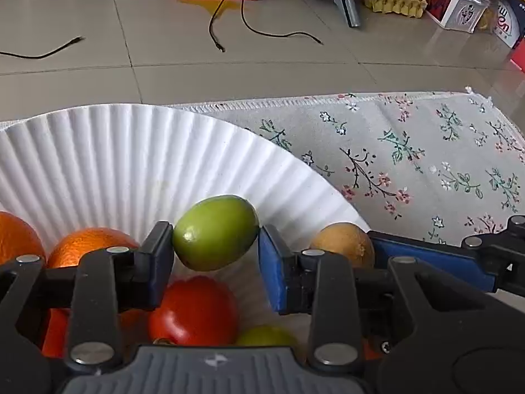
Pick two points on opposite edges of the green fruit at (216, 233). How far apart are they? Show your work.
Physical size ≈ 2.5 cm
Edges: (200, 201), (231, 263)
Size in the image = √((231 − 200)² + (263 − 201)²) = 69 px
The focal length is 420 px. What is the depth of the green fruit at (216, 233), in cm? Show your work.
Depth = focal length × physical size ÷ size in the image = 420 × 2.5 ÷ 69 = 15.2 cm
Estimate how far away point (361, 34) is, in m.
1.163
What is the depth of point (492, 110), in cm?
36.9
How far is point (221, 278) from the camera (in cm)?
17.5
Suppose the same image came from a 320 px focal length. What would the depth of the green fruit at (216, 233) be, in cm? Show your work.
Depth = focal length × physical size ÷ size in the image = 320 × 2.5 ÷ 69 = 11.6 cm
